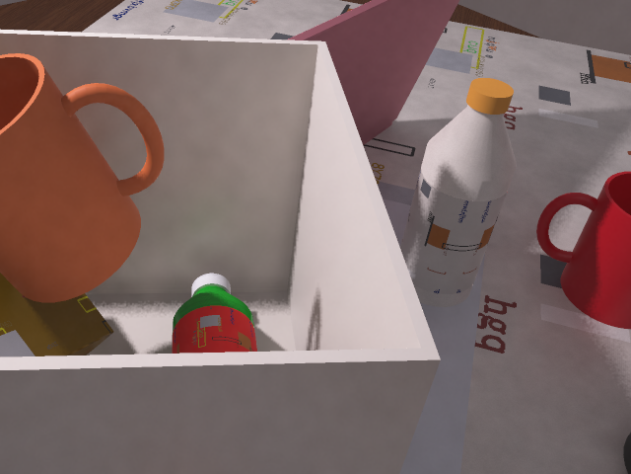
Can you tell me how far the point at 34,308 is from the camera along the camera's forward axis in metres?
0.399

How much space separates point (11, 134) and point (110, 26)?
0.695 m

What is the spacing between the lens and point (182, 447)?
0.250 metres

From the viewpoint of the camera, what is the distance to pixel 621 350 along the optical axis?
0.565m

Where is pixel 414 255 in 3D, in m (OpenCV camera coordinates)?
(0.081, 0.015, 0.559)

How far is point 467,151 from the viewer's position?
494 mm

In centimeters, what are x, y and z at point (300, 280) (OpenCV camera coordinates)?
(-1.1, 3.2, 49.6)

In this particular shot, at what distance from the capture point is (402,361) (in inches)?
9.24

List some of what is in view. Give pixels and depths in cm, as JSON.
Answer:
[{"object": "bottle", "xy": [459, 197], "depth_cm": 50.6}, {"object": "mug", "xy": [27, 173], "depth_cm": 31.8}]

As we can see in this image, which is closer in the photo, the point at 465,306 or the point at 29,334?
the point at 29,334

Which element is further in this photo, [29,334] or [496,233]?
[496,233]

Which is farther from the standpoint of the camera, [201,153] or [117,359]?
[201,153]

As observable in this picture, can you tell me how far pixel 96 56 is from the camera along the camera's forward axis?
0.411 meters

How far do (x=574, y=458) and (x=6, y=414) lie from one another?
0.391 meters

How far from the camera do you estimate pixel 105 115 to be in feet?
1.432

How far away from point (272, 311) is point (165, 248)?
0.329 ft

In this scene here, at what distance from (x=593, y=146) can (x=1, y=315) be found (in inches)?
27.27

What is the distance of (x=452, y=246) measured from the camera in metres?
0.535
